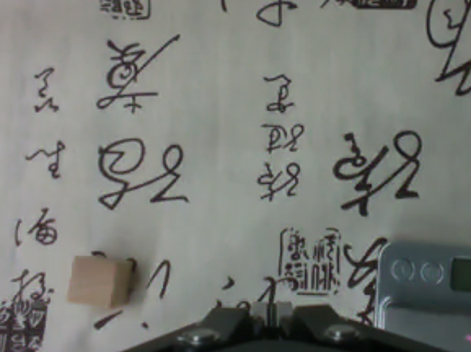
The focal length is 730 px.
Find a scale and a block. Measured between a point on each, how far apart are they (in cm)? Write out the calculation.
Scale: at (470, 300), depth ~ 31.4 cm
Block: at (101, 276), depth ~ 31.3 cm
Difference across the image ~ 15.7 cm
Depth difference = 31.4 - 31.3 = 0.1 cm
Straight-line distance = sqrt(difference across the image**2 + depth difference**2) = sqrt(15.7**2 + 0.1**2) = 15.7 cm
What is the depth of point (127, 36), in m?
0.338
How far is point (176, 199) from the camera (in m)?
0.332
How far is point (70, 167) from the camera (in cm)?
33.4
